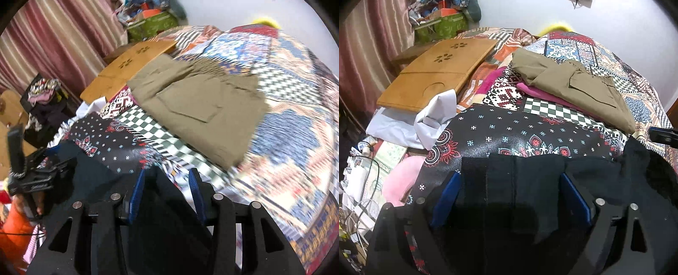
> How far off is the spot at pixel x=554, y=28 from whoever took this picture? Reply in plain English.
Relative to the camera, the spot at pixel x=554, y=28 sits at a depth of 96.8 cm.
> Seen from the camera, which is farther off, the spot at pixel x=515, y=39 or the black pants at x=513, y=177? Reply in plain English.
Of the spot at pixel x=515, y=39 and the black pants at x=513, y=177, the camera is farther from the spot at pixel x=515, y=39.
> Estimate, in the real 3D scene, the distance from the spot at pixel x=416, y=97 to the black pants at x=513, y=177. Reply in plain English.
Measured point to point, the spot at pixel x=416, y=97 and the black pants at x=513, y=177 are 36.2 cm apart.
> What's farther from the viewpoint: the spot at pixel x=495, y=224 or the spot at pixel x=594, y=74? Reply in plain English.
Given the spot at pixel x=495, y=224 and the spot at pixel x=594, y=74, the farther one from the lens is the spot at pixel x=594, y=74.
